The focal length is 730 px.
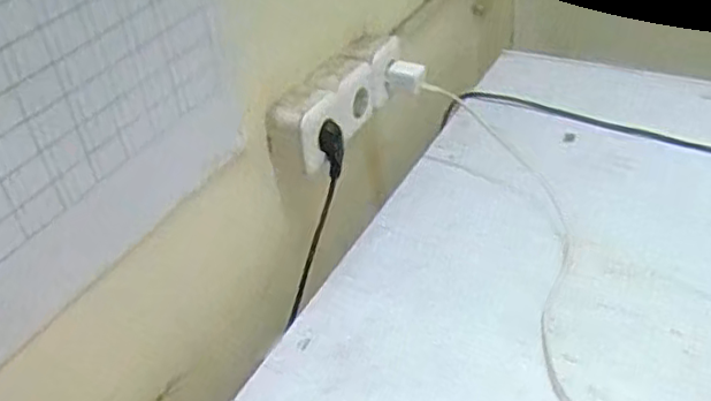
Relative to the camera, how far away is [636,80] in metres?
1.16

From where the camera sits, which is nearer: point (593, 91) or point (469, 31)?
point (593, 91)

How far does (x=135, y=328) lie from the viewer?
0.70 m

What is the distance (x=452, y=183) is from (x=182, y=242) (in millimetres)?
374

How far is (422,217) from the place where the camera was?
91.1 centimetres

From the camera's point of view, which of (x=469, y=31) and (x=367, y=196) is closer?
(x=367, y=196)

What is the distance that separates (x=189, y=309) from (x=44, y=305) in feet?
0.64

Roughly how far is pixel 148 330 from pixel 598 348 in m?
0.45

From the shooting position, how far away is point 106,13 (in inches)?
22.39

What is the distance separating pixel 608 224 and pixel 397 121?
340 millimetres

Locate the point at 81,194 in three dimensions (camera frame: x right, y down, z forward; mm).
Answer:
(-225, -5, 600)

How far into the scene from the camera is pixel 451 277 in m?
0.85

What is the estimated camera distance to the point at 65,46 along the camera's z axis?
0.54m

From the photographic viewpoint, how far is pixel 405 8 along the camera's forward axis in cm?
106.5

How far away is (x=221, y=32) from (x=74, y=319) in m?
0.30

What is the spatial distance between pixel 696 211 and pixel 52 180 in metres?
0.74

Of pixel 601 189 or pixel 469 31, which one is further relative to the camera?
pixel 469 31

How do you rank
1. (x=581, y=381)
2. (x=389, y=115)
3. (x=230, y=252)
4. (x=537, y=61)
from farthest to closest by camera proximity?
(x=537, y=61) → (x=389, y=115) → (x=230, y=252) → (x=581, y=381)

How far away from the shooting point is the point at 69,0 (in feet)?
1.73

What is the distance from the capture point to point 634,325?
0.77 m

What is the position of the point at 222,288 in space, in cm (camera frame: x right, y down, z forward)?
(-14.7, 9.7, 80.7)

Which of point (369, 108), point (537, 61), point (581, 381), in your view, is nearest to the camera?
point (581, 381)

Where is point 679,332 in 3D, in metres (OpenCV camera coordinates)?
(0.337, 0.137, 0.759)
